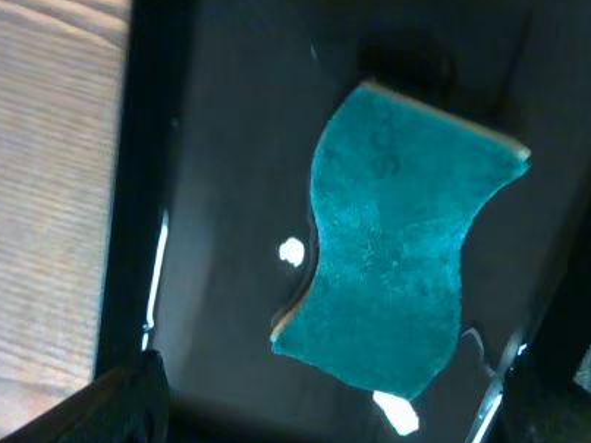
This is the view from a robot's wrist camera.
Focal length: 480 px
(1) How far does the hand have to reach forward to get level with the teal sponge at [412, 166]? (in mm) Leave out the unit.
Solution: 92
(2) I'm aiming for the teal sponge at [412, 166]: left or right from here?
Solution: right
